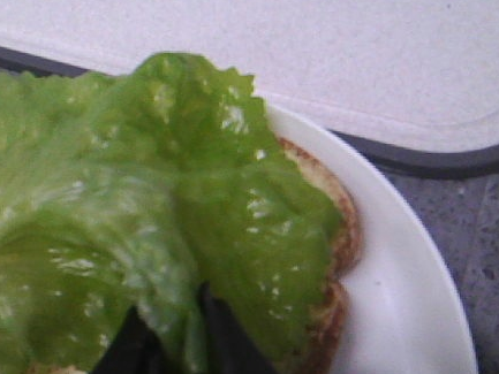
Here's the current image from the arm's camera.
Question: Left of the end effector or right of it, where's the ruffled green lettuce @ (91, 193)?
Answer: left

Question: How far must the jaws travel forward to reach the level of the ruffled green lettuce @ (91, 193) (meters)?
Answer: 0.016

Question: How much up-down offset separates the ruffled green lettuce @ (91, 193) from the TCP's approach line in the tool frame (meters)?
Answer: up: 0.028

